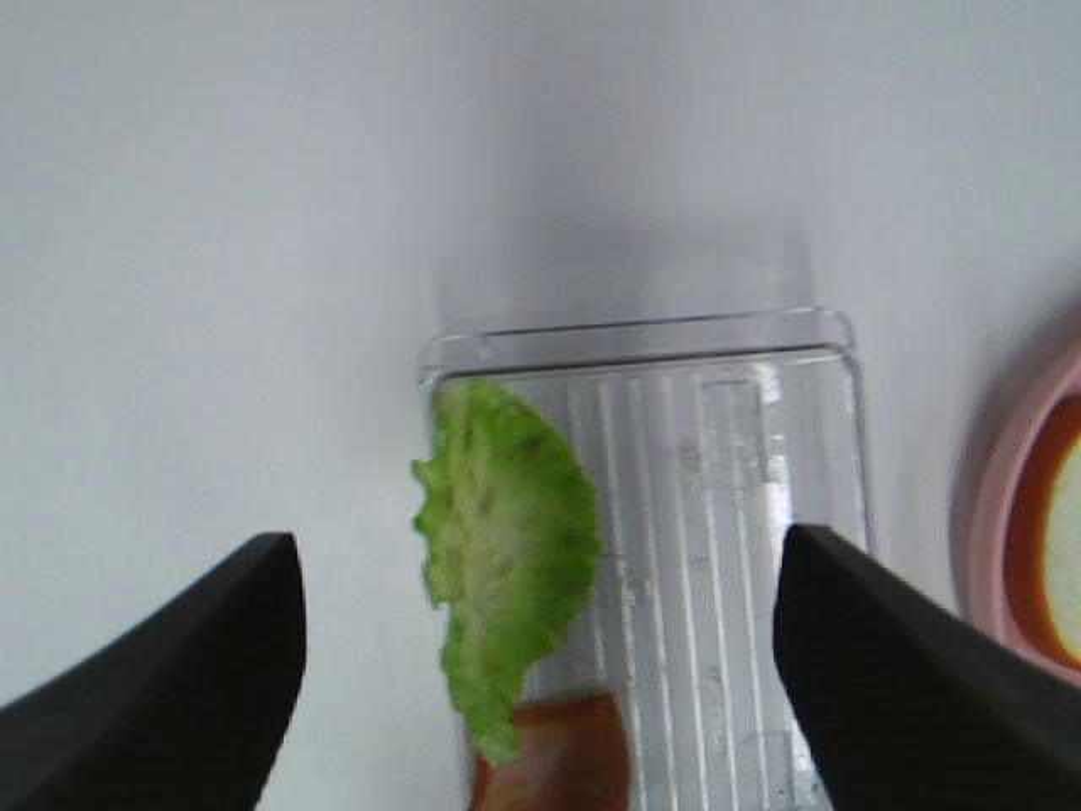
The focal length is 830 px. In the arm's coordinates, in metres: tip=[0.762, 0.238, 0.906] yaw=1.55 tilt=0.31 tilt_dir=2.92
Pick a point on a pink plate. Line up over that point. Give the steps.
Pink plate: at (988, 609)
Where the gripper would land: (496, 434)
Gap right in the picture ≈ 0.171 m
Gap up in the picture ≈ -0.059 m
Picture right, in the arm's axes = (cos(yaw), sin(yaw)) = (cos(1.55), sin(1.55)) = (0.021, 1.000)
Picture up, in the arm's axes = (-sin(yaw), cos(yaw)) = (-1.000, 0.021)
Move = gap right * picture right + gap up * picture up = 0.171 * (0.021, 1.000) + (-0.059) * (-1.000, 0.021) = (0.063, 0.170) m
Goal = tip + move = (0.762, 0.238) + (0.063, 0.170) = (0.825, 0.408) m
Length of the move = sqrt(0.063^2 + 0.170^2) = 0.181 m
Lined up already (within 0.02 m)? 0.181 >= 0.02, so no
